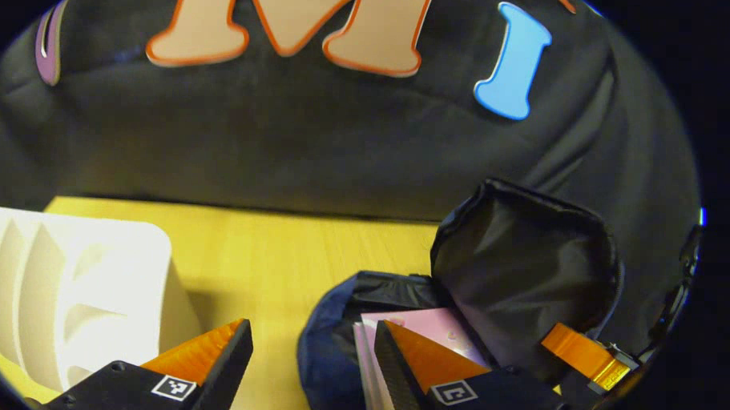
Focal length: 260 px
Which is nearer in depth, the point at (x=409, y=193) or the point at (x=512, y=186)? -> point at (x=512, y=186)
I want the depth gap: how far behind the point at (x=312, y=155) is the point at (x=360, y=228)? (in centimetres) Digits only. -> 17.6
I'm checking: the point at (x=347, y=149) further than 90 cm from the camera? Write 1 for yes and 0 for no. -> 0
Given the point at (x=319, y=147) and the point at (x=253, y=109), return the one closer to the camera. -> point at (x=253, y=109)
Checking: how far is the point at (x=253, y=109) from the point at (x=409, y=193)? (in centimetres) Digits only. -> 32.9
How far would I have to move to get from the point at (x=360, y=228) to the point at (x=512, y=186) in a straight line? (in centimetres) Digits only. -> 36.7
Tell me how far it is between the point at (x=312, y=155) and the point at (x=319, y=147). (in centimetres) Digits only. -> 1.9
